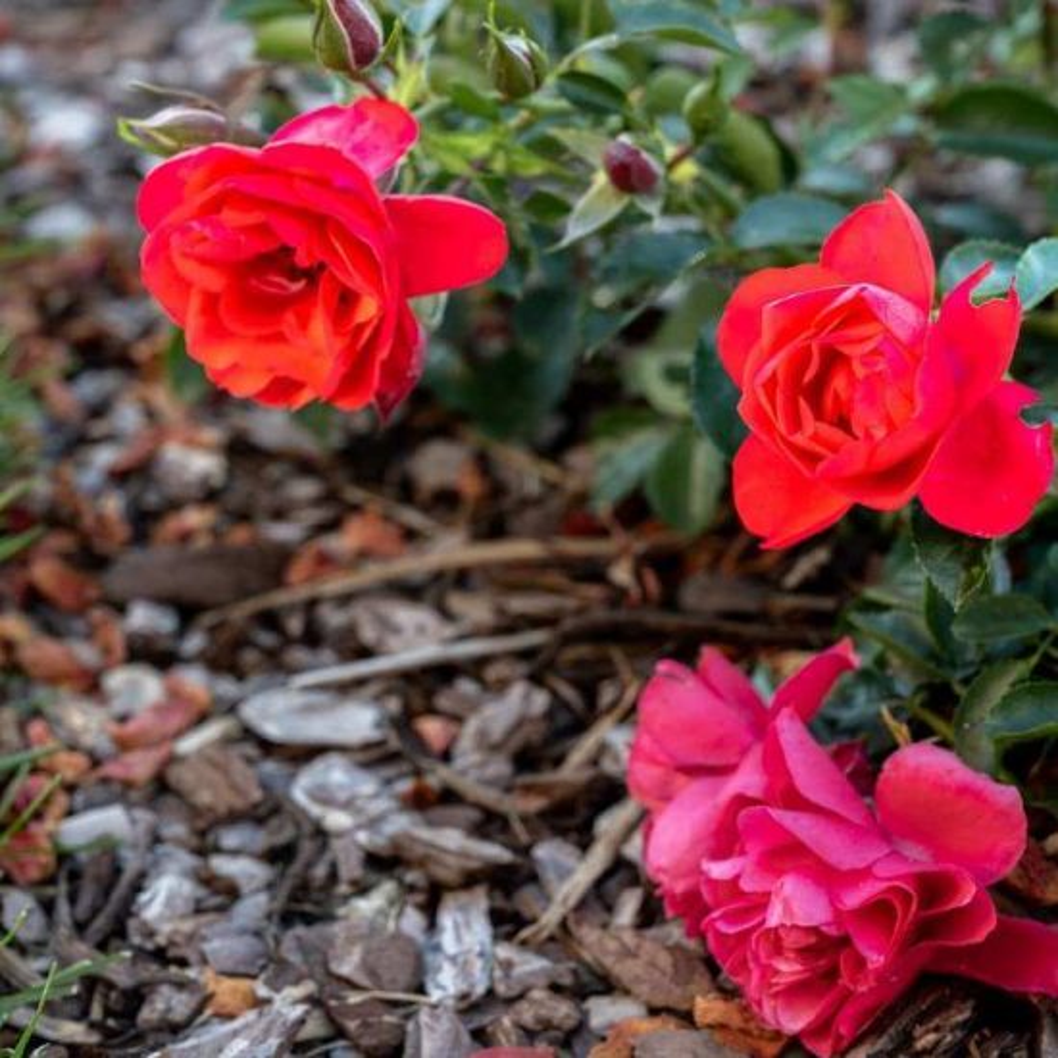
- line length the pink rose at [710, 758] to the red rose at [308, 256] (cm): 11
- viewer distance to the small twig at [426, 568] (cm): 62
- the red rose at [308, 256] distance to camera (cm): 45
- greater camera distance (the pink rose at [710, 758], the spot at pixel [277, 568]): spot at pixel [277, 568]
